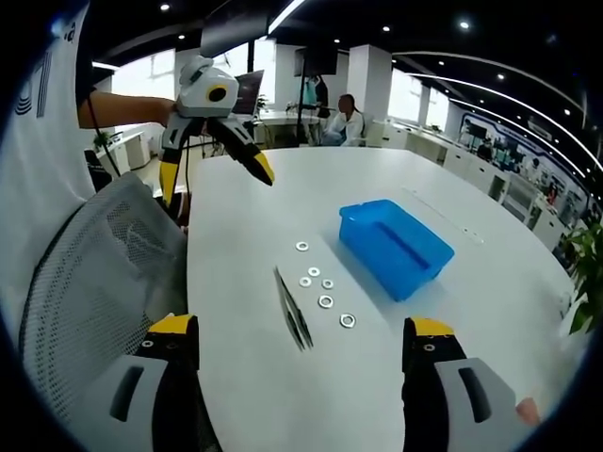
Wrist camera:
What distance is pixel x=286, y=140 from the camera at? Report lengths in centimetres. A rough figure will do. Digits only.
236
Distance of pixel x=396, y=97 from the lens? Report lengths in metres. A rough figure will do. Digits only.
3.75
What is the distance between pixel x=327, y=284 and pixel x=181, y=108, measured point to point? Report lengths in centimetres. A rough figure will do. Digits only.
30
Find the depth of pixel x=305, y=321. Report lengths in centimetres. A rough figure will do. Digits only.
21
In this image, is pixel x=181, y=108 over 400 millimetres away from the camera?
no
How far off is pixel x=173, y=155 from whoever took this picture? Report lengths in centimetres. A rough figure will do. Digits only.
18
